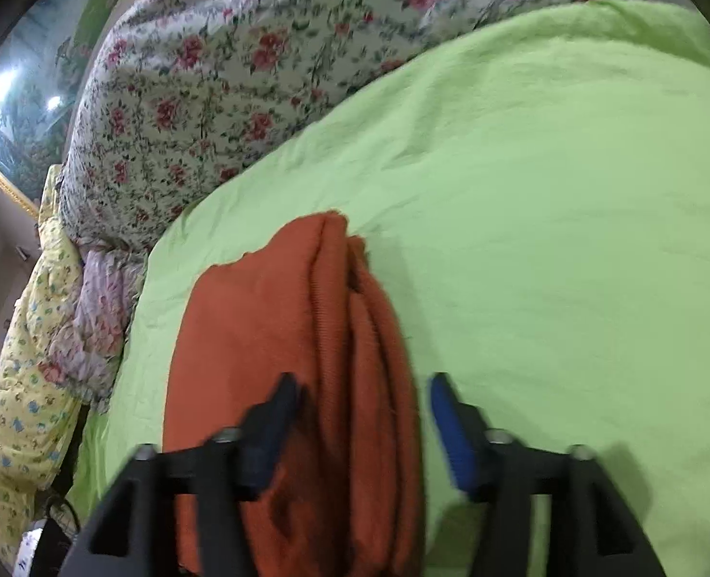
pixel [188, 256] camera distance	0.40 m
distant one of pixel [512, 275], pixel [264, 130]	Pixel [264, 130]
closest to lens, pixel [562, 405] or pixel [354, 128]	Pixel [562, 405]
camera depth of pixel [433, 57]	0.20 m
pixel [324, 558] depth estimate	0.08 m
